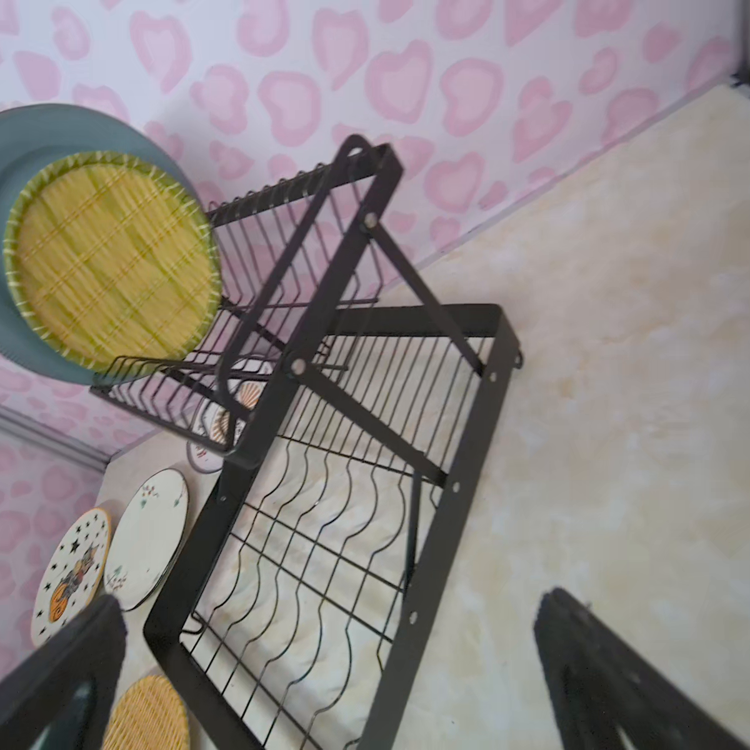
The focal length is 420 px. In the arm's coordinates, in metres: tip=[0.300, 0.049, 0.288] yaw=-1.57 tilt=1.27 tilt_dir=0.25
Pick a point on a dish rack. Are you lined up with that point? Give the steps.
Dish rack: pixel (344, 397)
Going straight down, the gripper lands at: (602, 706)
Gap right in the picture ~ -0.045 m
Gap up in the picture ~ 0.127 m
Picture right, in the arm's axes = (cos(yaw), sin(yaw)) = (cos(-1.57), sin(-1.57)) = (0.001, -1.000)
Picture up, in the arm's axes = (-sin(yaw), cos(yaw)) = (1.000, 0.001)
Move = gap right * picture right + gap up * picture up = -0.045 * (0.001, -1.000) + 0.127 * (1.000, 0.001) = (0.127, 0.045) m
New position = tip + move = (0.300, 0.049) + (0.127, 0.045) = (0.427, 0.094) m
Distance to move = sqrt(0.127**2 + 0.045**2) = 0.135 m
Lined up (within 0.02 m)? 0.135 >= 0.02, so no
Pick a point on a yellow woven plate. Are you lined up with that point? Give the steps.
Yellow woven plate: pixel (110, 251)
Going straight down, the gripper lands at: (602, 706)
Gap right in the picture ~ -0.212 m
Gap up in the picture ~ 0.296 m
Picture right, in the arm's axes = (cos(yaw), sin(yaw)) = (cos(-1.57), sin(-1.57)) = (0.001, -1.000)
Picture up, in the arm's axes = (-sin(yaw), cos(yaw)) = (1.000, 0.001)
Move = gap right * picture right + gap up * picture up = -0.212 * (0.001, -1.000) + 0.296 * (1.000, 0.001) = (0.296, 0.212) m
New position = tip + move = (0.300, 0.049) + (0.296, 0.212) = (0.596, 0.261) m
Distance to move = sqrt(0.296**2 + 0.212**2) = 0.364 m
Lined up (within 0.02 m)? 0.364 >= 0.02, so no
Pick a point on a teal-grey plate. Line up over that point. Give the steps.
Teal-grey plate: pixel (23, 139)
Going straight down, the gripper lands at: (602, 706)
Gap right in the picture ~ -0.208 m
Gap up in the picture ~ 0.333 m
Picture right, in the arm's axes = (cos(yaw), sin(yaw)) = (cos(-1.57), sin(-1.57)) = (0.001, -1.000)
Picture up, in the arm's axes = (-sin(yaw), cos(yaw)) = (1.000, 0.001)
Move = gap right * picture right + gap up * picture up = -0.208 * (0.001, -1.000) + 0.333 * (1.000, 0.001) = (0.333, 0.208) m
New position = tip + move = (0.300, 0.049) + (0.333, 0.208) = (0.633, 0.257) m
Distance to move = sqrt(0.333**2 + 0.208**2) = 0.393 m
Already lined up (within 0.02 m)? 0.393 >= 0.02, so no
